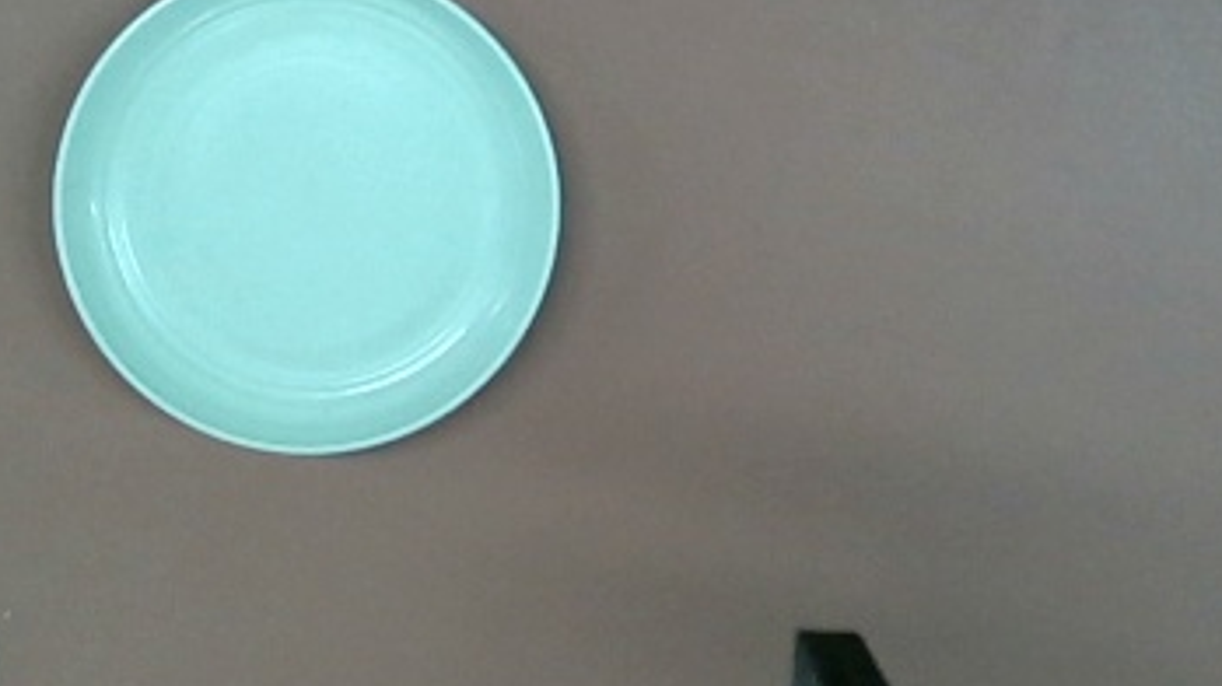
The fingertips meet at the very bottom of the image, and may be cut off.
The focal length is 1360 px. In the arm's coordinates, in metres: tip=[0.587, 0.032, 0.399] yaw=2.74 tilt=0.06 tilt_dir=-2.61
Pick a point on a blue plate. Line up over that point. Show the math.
Blue plate: pixel (302, 194)
Going straight down, the gripper lands at: (424, 249)
Offset right in the picture ≈ -0.049 m
Offset up in the picture ≈ 0.024 m
Picture right, in the arm's axes = (cos(yaw), sin(yaw)) = (cos(2.74), sin(2.74)) = (-0.920, 0.391)
Picture up, in the arm's axes = (-sin(yaw), cos(yaw)) = (-0.391, -0.920)
Move = offset right × picture right + offset up × picture up = -0.049 × (-0.920, 0.391) + 0.024 × (-0.391, -0.920) = (0.036, -0.041) m
Target = tip + move = (0.587, 0.032) + (0.036, -0.041) = (0.623, -0.009) m
Distance to move = √(0.036² + (-0.041)²) = 0.055 m
Lined up before the move (within 0.02 m)? 0.055 ≥ 0.02, so no
